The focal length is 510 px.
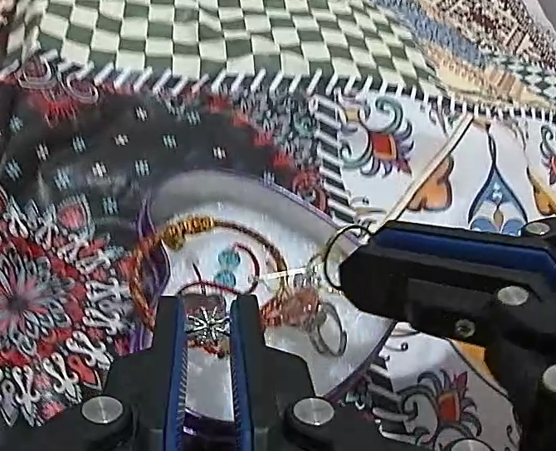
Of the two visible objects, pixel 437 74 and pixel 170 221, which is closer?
pixel 170 221

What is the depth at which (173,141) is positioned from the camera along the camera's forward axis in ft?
0.765

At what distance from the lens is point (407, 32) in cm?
32.8

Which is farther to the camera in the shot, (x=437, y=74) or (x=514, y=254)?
(x=437, y=74)

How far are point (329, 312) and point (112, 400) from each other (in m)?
0.109

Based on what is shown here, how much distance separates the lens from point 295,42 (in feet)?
0.914

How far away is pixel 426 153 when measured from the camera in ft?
0.867

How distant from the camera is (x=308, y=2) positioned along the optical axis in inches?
12.41

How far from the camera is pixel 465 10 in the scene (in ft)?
1.975

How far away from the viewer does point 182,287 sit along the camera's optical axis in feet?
0.544

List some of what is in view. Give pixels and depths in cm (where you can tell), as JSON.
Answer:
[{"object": "small silver star-shaped ornament", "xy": [207, 329], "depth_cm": 15.5}, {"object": "patchwork bedspread", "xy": [251, 40], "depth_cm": 27.1}, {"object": "gold-orange bangle", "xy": [192, 225]}, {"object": "silver hoop", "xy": [342, 243]}]

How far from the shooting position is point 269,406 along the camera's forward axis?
0.284 ft

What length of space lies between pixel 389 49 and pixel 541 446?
0.882 feet

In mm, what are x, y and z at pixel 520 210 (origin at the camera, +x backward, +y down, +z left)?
(-277, -7, -143)

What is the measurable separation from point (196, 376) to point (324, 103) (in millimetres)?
167

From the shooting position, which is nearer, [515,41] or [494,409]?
[494,409]

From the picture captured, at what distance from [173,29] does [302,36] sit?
74 mm

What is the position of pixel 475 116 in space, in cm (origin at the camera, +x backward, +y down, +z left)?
(-29.1, -6.4, -12.2)
